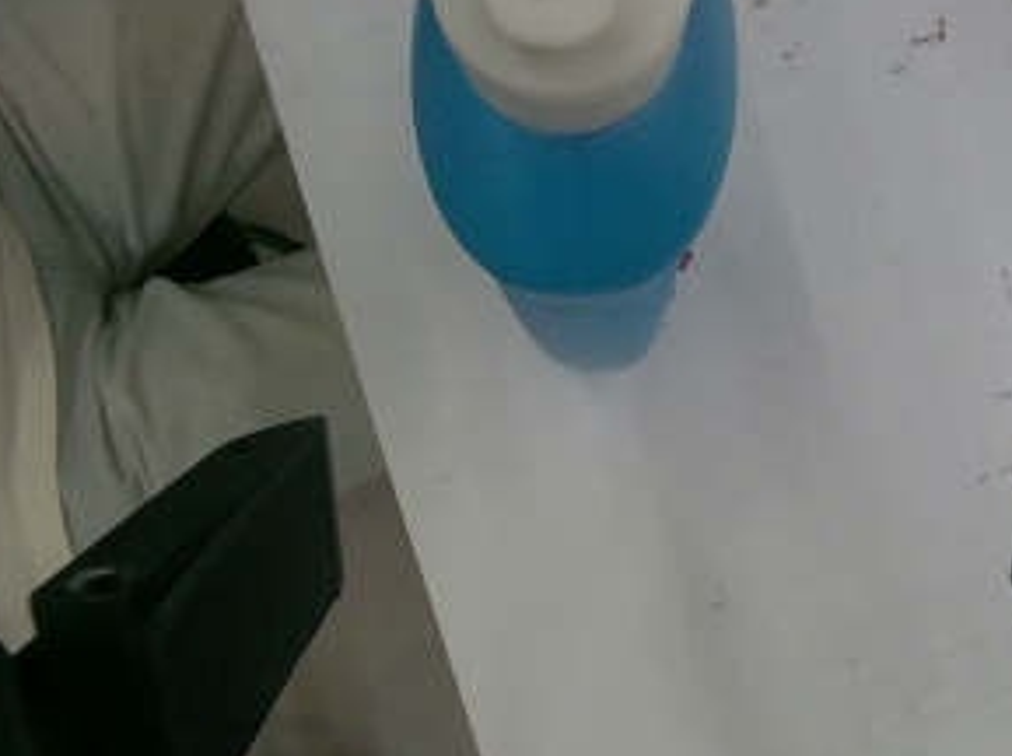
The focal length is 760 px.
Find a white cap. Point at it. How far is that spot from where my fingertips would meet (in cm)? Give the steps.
Where the fingertips would meet: pixel (664, 449), depth ≈ 11.2 cm
White cap: pixel (565, 47), depth ≈ 8.8 cm
Forward = object depth - fingertip depth = 8.8 - 11.2 = -2.4 cm
Right of the fingertips ≈ -1.3 cm
Down from the fingertips ≈ -4.8 cm
Distance = √(forward² + right² + down²) = √((-2.4)² + (-1.3)² + (-4.8)²) = 5.5 cm
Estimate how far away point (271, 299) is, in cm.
43.2
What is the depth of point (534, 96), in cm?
9.5
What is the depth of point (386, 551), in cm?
93.1
